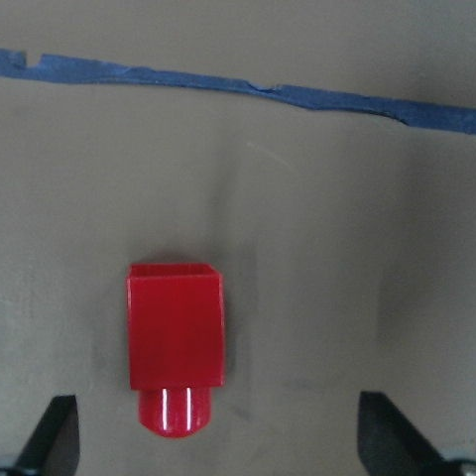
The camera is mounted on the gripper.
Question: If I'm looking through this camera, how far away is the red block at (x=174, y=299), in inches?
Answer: 5.7 inches

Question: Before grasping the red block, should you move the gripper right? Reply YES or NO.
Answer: NO

